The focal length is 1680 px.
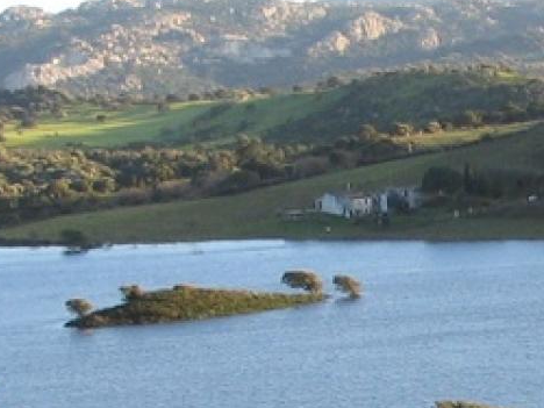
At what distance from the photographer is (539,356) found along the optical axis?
68062 mm

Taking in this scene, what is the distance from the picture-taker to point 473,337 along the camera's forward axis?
7418cm

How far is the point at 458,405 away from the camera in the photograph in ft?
168

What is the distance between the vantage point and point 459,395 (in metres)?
60.1
